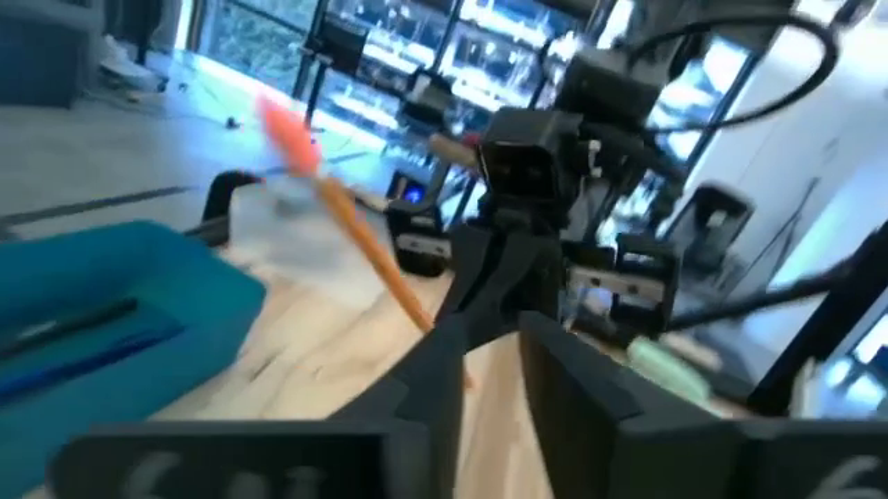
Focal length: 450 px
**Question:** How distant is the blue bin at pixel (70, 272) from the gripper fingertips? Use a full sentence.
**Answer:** Right now, the blue bin at pixel (70, 272) is 34.9 cm from the gripper tips.

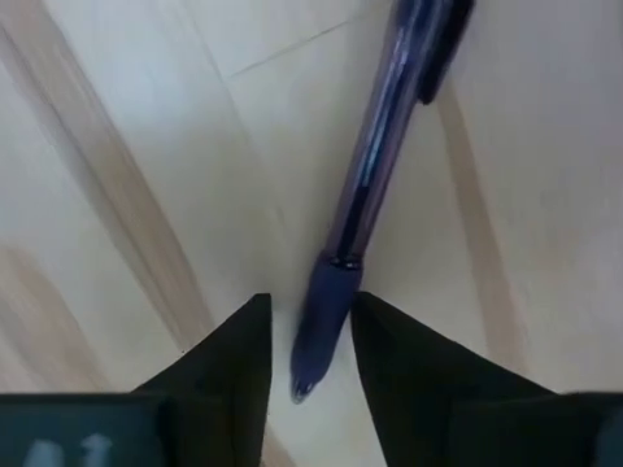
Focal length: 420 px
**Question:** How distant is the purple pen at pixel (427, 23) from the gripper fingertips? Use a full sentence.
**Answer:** Right now, the purple pen at pixel (427, 23) is 6.9 cm from the gripper tips.

